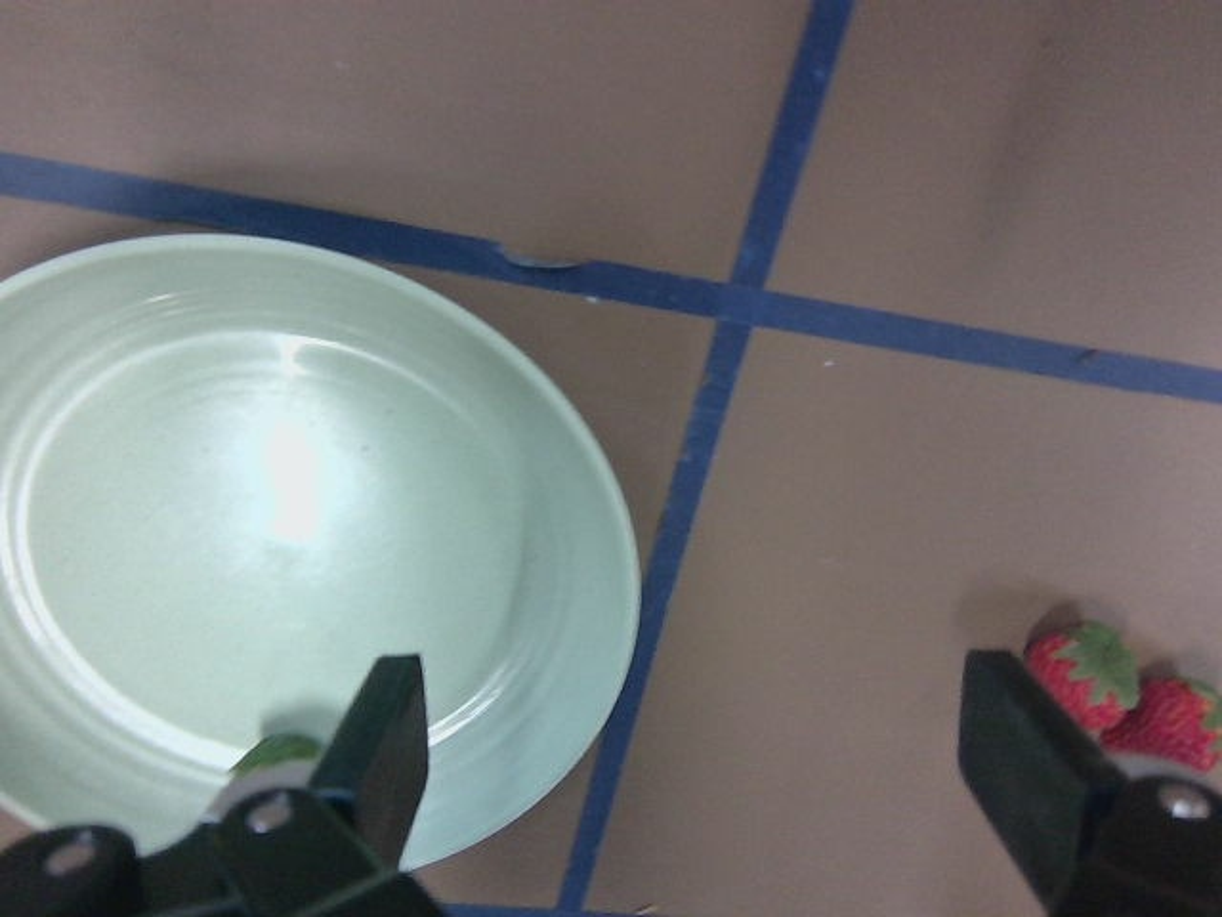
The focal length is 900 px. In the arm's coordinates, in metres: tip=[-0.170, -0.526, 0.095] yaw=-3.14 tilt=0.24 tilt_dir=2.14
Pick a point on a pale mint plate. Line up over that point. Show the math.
Pale mint plate: at (281, 469)
Where the gripper would land: (629, 460)
Offset right in the image ≈ -0.091 m
Offset up in the image ≈ 0.006 m
Image right, in the arm's axes = (cos(yaw), sin(yaw)) = (cos(-3.14), sin(-3.14)) = (-1.000, -0.002)
Image up, in the arm's axes = (-sin(yaw), cos(yaw)) = (0.002, -1.000)
Move = offset right * image right + offset up * image up = -0.091 * (-1.000, -0.002) + 0.006 * (0.002, -1.000) = (0.091, -0.006) m
Target = tip + move = (-0.170, -0.526) + (0.091, -0.006) = (-0.079, -0.532) m
Length of the move = sqrt(0.091^2 + (-0.006)^2) = 0.091 m
Already lined up (within 0.02 m)? 0.091 >= 0.02, so no
